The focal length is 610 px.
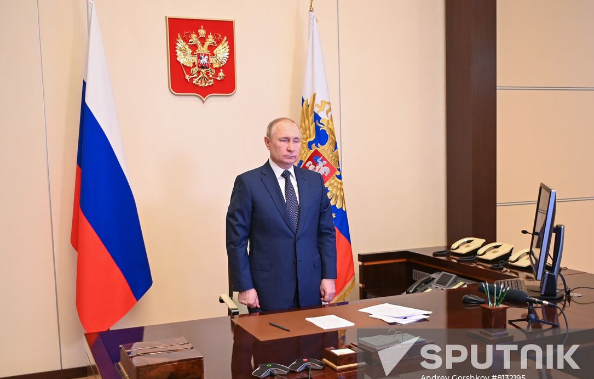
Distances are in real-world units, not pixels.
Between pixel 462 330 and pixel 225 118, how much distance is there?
2.81 m

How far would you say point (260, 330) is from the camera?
239 centimetres

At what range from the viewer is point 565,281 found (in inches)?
124

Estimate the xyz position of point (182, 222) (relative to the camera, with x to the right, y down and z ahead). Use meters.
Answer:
(-0.83, 0.24, 4.53)

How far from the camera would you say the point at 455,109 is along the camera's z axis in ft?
16.6

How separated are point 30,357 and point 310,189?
7.85 ft

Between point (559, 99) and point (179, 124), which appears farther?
point (559, 99)

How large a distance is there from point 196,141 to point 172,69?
53 cm

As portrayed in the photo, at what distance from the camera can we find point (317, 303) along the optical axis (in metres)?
3.38

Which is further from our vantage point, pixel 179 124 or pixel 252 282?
pixel 179 124

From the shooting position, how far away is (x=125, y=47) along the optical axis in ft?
14.2

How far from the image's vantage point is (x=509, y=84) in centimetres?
531

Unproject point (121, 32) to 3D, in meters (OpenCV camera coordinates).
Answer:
(-1.21, -1.08, 4.32)

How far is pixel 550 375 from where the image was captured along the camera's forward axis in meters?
1.75

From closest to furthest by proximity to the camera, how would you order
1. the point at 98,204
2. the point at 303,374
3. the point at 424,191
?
the point at 303,374, the point at 98,204, the point at 424,191

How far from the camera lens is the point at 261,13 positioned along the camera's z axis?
15.3ft

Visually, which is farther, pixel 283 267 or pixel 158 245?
pixel 158 245

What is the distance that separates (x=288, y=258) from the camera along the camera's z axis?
3253 millimetres

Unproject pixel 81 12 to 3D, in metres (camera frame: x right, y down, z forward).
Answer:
(-1.45, -1.19, 4.24)

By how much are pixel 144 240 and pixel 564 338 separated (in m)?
3.02

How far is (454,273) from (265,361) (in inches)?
88.6

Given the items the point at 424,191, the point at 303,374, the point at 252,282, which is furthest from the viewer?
the point at 424,191

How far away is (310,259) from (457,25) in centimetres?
272
